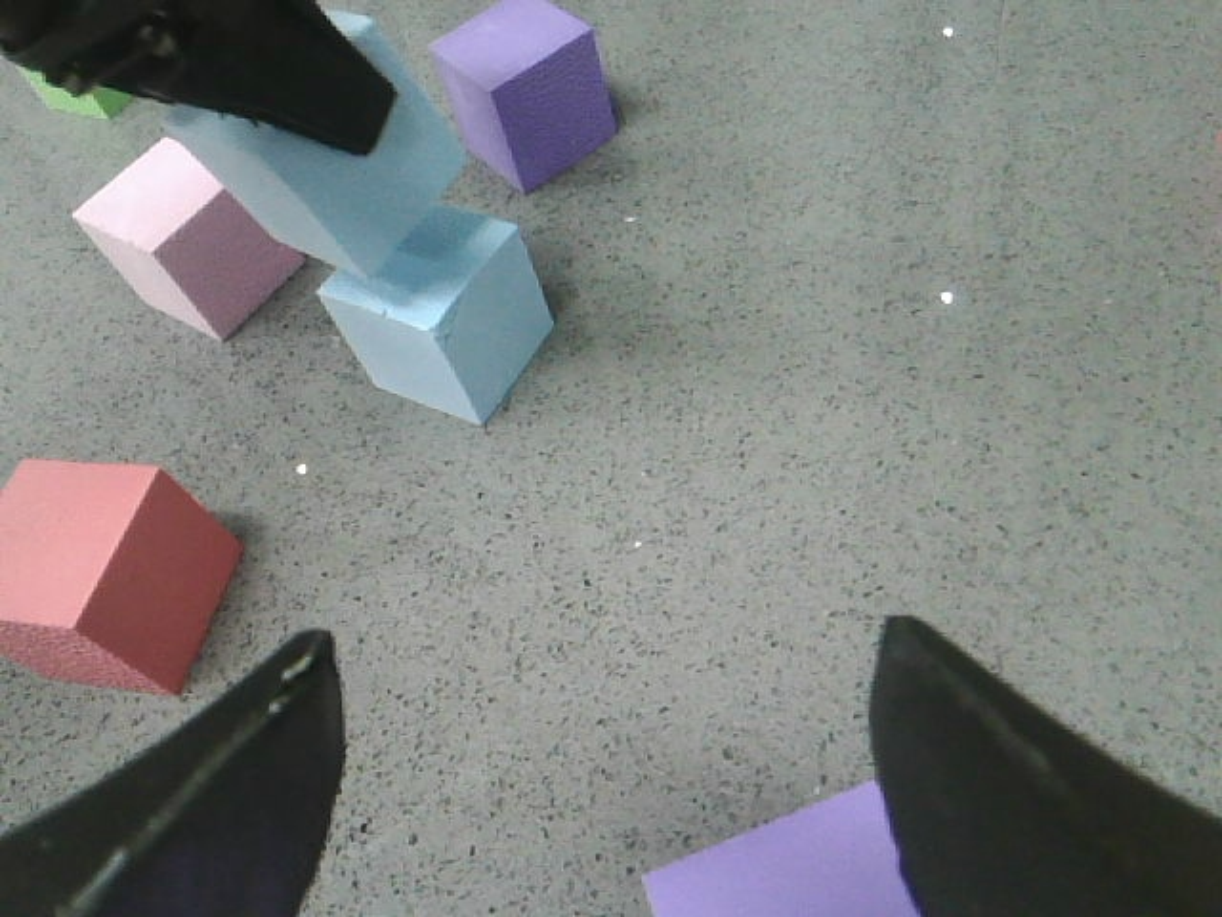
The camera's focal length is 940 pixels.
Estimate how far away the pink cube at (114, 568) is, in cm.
34.3
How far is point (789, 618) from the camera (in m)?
0.319
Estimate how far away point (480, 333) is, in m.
0.368
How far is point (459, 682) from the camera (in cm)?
32.8
